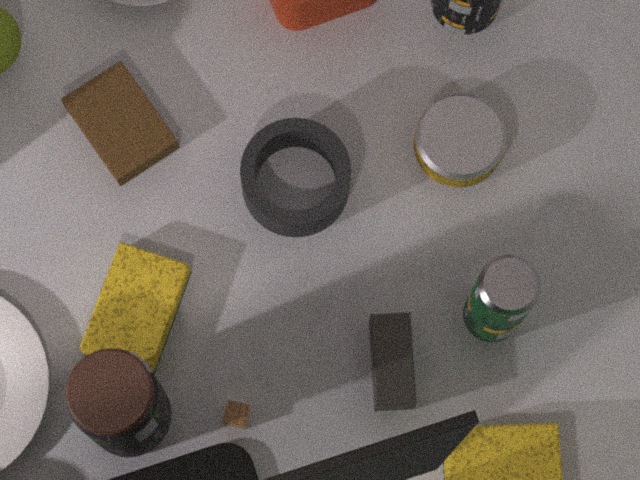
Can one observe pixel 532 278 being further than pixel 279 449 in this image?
No

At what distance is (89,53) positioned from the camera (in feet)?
4.729

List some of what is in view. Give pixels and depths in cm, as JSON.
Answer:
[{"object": "box", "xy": [120, 123], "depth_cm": 140.0}]

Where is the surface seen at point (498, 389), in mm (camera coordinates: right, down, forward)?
(164, 137, 1365)

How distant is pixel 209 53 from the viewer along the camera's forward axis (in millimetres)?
1443

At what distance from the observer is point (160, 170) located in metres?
1.413

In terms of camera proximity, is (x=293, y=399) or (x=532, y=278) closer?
(x=532, y=278)

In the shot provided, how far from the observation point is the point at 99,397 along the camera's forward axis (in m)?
1.205

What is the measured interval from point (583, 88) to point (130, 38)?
1.448 ft

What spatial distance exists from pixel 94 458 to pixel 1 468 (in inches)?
3.25

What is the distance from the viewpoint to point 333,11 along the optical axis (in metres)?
1.433

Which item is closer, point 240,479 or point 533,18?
point 240,479

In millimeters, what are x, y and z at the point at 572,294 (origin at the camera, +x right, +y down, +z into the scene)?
(235, 51, 1388)

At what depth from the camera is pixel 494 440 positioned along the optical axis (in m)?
1.315

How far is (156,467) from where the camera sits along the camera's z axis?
1334mm

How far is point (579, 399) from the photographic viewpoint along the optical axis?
4.473 feet

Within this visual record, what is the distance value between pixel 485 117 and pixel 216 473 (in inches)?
16.21

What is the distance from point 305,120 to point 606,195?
0.969 feet
